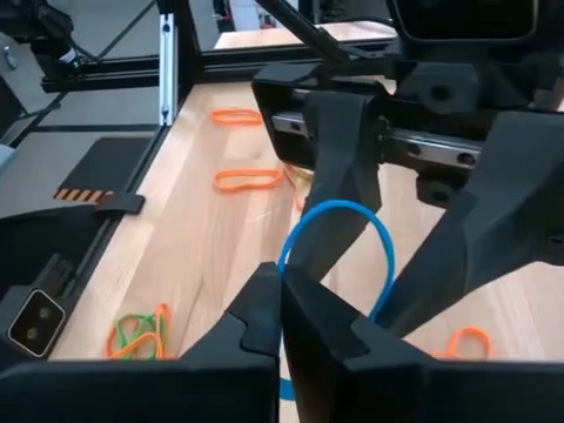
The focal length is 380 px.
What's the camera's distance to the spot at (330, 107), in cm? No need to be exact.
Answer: 15 cm
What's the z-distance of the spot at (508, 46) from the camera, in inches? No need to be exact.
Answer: 5 in
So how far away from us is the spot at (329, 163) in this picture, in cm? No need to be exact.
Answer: 15 cm
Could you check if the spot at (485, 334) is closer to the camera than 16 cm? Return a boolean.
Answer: false
